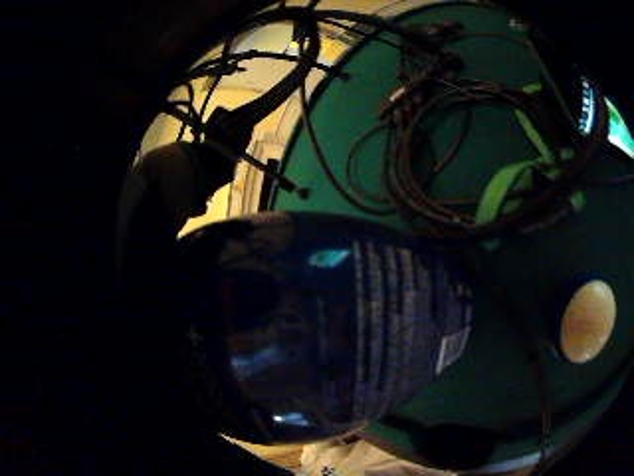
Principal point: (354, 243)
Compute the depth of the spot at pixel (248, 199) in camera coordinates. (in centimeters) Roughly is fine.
~179 centimeters

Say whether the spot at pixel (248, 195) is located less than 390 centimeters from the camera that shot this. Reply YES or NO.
YES

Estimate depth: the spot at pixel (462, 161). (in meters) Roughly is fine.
~0.12 meters

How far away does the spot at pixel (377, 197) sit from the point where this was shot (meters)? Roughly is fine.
~0.22 meters

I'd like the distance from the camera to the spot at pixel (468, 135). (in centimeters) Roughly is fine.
~11 centimeters

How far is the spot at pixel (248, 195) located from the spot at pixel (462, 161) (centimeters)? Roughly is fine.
~241 centimeters

